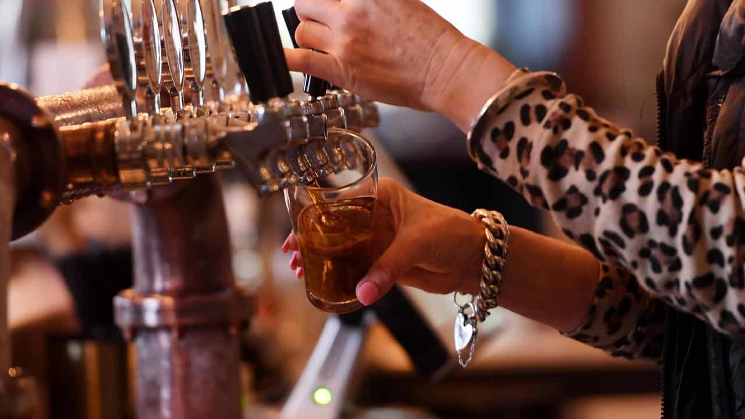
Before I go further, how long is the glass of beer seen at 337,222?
14.3 cm
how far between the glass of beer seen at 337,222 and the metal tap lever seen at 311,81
11.2 cm
